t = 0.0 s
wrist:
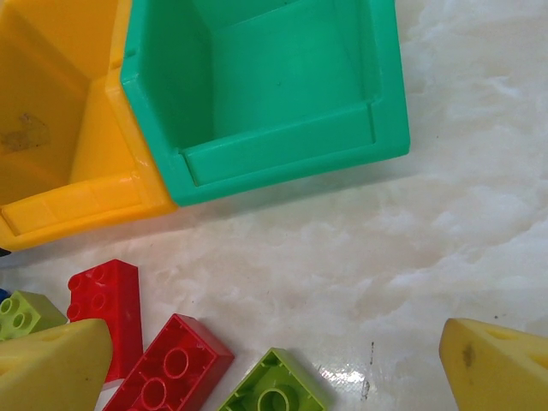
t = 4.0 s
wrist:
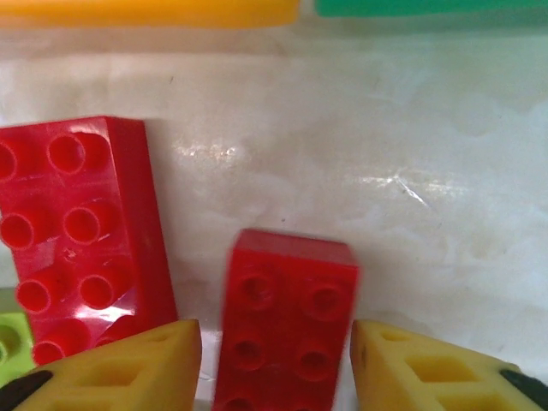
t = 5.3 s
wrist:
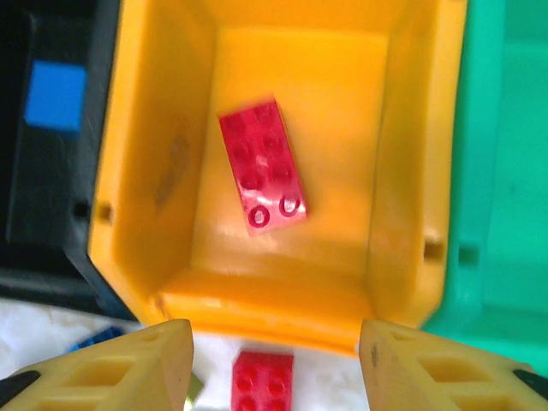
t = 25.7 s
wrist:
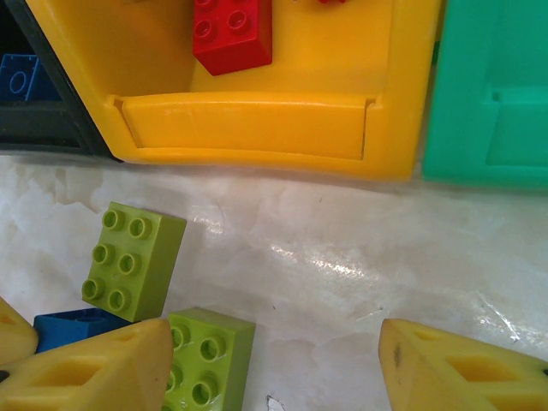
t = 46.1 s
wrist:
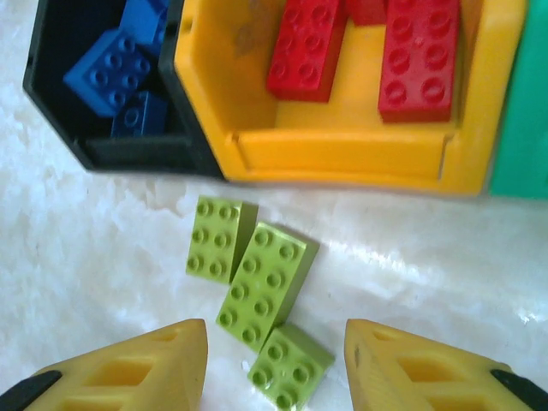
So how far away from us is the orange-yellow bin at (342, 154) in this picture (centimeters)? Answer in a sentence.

In this image, the depth of the orange-yellow bin at (342, 154) is roughly 14.5 centimetres.

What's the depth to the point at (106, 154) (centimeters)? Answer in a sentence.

The point at (106, 154) has a depth from the camera of 22.0 centimetres.

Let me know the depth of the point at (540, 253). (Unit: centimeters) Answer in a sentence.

Seen from the camera, the point at (540, 253) lies at a depth of 14.3 centimetres.

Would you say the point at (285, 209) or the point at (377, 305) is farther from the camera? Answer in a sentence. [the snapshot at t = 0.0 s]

Checking the point at (285, 209) against the point at (377, 305), the farther from the camera turns out to be the point at (285, 209).

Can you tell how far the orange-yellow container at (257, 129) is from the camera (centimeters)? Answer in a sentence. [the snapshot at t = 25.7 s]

The orange-yellow container at (257, 129) appears at a camera distance of 11.4 centimetres.

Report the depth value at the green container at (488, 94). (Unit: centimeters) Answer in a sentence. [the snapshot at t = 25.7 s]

The range from the camera to the green container at (488, 94) is 8.0 centimetres.

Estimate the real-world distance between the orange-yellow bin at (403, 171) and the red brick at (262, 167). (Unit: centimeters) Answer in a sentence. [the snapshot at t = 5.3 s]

The distance of the orange-yellow bin at (403, 171) from the red brick at (262, 167) is about 7.0 centimetres.

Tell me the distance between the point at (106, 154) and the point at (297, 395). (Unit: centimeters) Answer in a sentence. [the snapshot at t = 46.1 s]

The actual distance between the point at (106, 154) and the point at (297, 395) is close to 18.4 centimetres.

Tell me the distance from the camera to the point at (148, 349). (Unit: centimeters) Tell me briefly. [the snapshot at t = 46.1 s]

The depth at the point at (148, 349) is 7.2 centimetres.

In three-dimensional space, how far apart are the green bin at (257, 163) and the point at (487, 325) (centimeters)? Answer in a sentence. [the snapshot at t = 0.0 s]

The real-world distance between the green bin at (257, 163) and the point at (487, 325) is approximately 11.5 centimetres.

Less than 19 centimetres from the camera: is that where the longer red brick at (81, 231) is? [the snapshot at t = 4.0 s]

Yep

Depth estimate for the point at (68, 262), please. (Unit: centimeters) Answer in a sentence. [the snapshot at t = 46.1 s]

Judging by eye, the point at (68, 262) is 28.1 centimetres from the camera.

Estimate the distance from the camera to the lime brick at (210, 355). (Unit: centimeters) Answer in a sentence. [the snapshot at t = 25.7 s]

In camera coordinates, the lime brick at (210, 355) has a depth of 12.9 centimetres.

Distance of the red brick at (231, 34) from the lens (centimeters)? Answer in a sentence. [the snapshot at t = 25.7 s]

Looking through the camera, the red brick at (231, 34) is about 14.6 centimetres away.

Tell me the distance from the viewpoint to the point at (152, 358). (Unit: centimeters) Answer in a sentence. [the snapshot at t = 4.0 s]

The image puts the point at (152, 358) at a depth of 6.9 centimetres.

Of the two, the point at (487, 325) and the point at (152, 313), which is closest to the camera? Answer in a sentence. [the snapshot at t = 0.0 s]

Weighing the point at (487, 325) against the point at (152, 313) for camera distance, the nearer is the point at (487, 325).

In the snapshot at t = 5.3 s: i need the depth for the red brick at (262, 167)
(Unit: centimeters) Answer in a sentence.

Measured from the camera, the red brick at (262, 167) is 17.3 centimetres away.

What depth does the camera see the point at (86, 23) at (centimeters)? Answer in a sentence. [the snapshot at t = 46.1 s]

The image puts the point at (86, 23) at a depth of 21.8 centimetres.

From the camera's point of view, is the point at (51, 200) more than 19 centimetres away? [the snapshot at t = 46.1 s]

Yep

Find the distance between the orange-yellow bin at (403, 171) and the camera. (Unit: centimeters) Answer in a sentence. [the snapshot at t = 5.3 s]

Looking through the camera, the orange-yellow bin at (403, 171) is about 13.2 centimetres away.

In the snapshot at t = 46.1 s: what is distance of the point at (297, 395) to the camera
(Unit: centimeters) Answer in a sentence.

Judging by eye, the point at (297, 395) is 16.1 centimetres from the camera.

